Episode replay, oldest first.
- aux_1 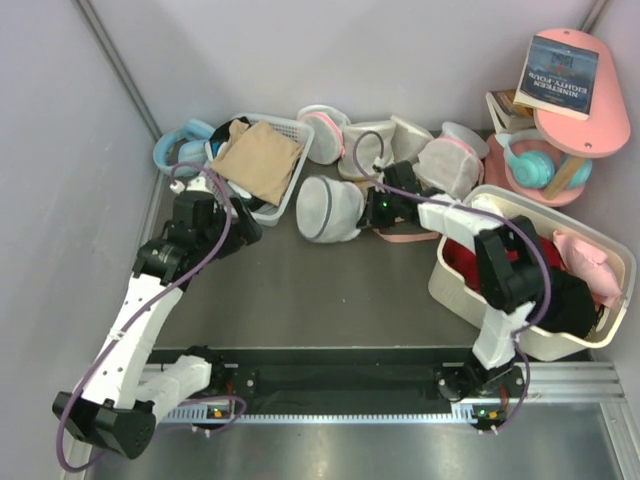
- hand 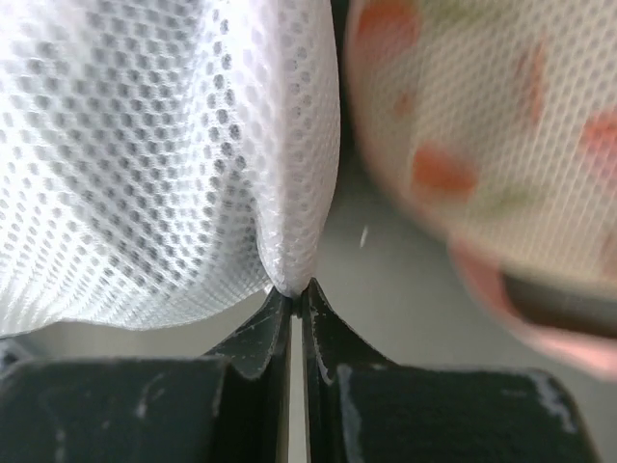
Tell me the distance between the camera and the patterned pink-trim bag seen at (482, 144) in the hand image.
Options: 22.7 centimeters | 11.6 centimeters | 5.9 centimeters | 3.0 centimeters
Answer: 11.6 centimeters
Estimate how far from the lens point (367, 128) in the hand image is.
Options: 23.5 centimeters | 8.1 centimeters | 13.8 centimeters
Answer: 13.8 centimeters
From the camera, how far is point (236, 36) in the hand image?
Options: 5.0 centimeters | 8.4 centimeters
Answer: 8.4 centimeters
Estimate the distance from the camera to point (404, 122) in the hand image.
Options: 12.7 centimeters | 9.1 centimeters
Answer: 12.7 centimeters
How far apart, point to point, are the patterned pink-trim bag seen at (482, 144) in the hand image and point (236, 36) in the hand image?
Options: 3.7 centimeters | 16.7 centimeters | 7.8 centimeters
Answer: 7.8 centimeters
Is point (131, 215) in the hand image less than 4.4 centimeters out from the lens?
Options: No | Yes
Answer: No
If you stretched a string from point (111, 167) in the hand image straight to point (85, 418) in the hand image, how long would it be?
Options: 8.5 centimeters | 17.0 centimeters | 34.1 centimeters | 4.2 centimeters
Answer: 8.5 centimeters
